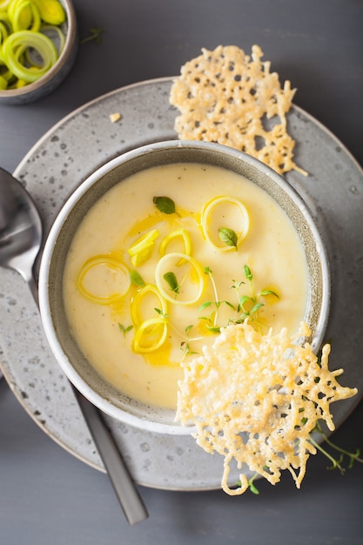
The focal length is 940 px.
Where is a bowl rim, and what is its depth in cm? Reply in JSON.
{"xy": [70, 208], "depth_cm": 45.6}
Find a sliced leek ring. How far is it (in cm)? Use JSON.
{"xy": [209, 213], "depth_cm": 47.7}
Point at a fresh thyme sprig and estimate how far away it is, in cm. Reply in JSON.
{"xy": [251, 299], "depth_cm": 47.0}
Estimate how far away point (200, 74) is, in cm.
51.6
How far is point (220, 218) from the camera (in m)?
0.48
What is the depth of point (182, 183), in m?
0.48
